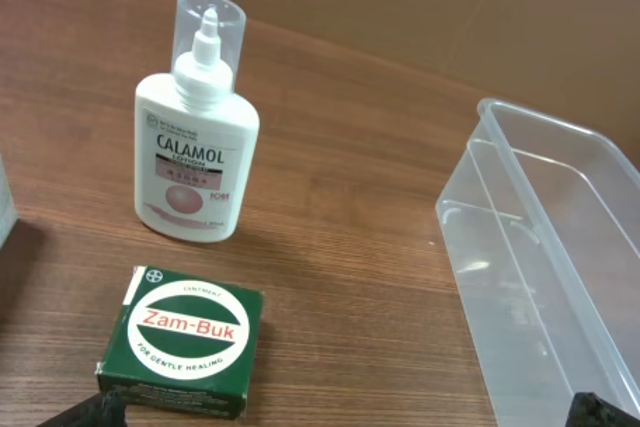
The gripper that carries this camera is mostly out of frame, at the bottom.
The dark green ointment box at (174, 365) — depth?
1) 31.5 cm
2) 48.8 cm
3) 13.2 cm
4) 20.4 cm

4

What's the sideways correction so the jaws line up with the container at (598, 343)?
1) 11.0 cm to the left
2) 11.0 cm to the right

2

Relative to my fingertips, how far to the side is the dark green ointment box?
1) 7.8 cm to the left
2) 7.8 cm to the right

1

